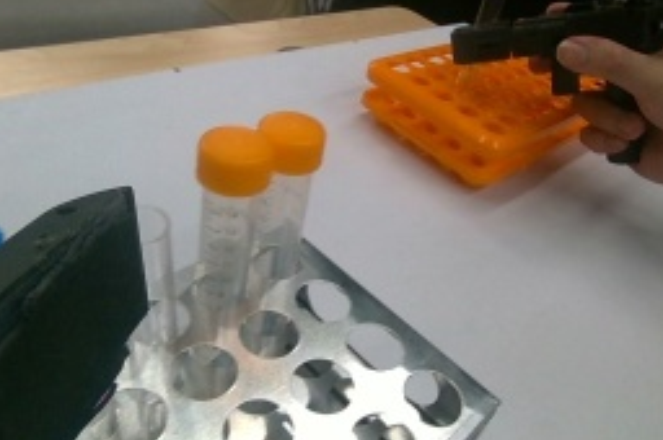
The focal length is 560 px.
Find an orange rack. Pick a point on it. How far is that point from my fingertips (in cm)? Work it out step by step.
Where the fingertips would meet: at (409, 206), depth ≈ 11.2 cm
Orange rack: at (480, 115), depth ≈ 39.4 cm
Forward = object depth − fingertip depth = 39.4 − 11.2 = 28.2 cm
Right of the fingertips ≈ 7.5 cm
Down from the fingertips ≈ -5.9 cm
Total distance = √(forward² + right² + down²) = √(28.2² + 7.5² + (-5.9)²) = 29.8 cm
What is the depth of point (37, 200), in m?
0.297
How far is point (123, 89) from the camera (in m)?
0.400
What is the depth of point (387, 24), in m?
0.692
